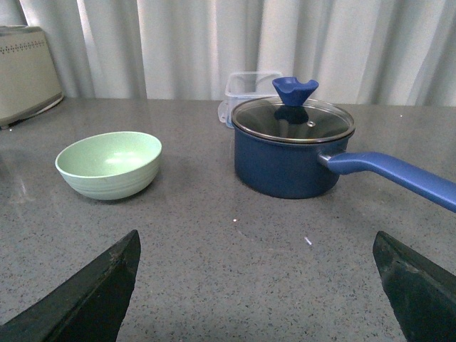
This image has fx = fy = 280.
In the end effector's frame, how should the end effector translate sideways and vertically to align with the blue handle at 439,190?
Right 0.168 m / down 0.060 m.
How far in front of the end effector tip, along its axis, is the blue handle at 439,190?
0.122 m.
